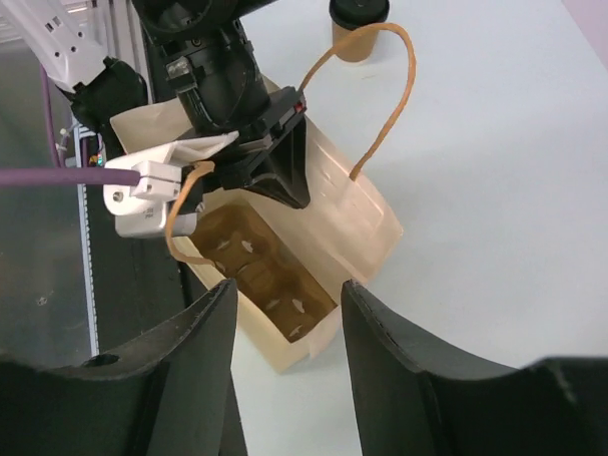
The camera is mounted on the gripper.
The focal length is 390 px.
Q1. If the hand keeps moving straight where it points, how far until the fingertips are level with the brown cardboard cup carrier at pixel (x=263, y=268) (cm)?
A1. 21

